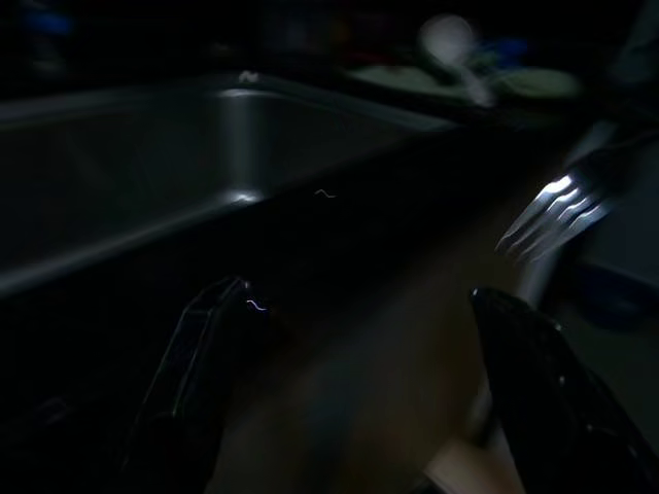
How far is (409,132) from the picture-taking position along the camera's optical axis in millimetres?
506

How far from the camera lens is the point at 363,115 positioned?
1.768 feet

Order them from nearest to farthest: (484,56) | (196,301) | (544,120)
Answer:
(196,301) < (544,120) < (484,56)

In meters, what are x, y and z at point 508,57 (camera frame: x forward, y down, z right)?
(0.592, -0.268, 0.256)

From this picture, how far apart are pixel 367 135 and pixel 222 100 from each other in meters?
0.234

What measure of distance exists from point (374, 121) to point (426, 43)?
21.6 cm

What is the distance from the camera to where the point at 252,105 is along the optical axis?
62.8 centimetres

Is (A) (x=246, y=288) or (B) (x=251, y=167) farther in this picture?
(B) (x=251, y=167)

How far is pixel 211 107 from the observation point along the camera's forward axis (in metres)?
0.612

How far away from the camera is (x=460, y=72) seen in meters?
0.547

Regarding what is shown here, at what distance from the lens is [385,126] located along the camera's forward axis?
20.54 inches

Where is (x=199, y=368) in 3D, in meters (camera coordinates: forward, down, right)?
(0.074, 0.023, -0.024)

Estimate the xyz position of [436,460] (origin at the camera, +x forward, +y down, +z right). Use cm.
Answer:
(87.7, 46.8, 22.6)

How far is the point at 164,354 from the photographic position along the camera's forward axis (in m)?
0.078

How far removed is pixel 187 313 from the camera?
0.085m

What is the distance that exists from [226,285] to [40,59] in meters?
0.580

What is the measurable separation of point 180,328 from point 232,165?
0.603 m

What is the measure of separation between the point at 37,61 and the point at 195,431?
2.025 ft

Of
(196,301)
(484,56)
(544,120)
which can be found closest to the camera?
(196,301)

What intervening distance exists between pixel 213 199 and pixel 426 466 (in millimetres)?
636

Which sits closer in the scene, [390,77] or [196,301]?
[196,301]

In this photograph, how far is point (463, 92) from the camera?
19.97 inches
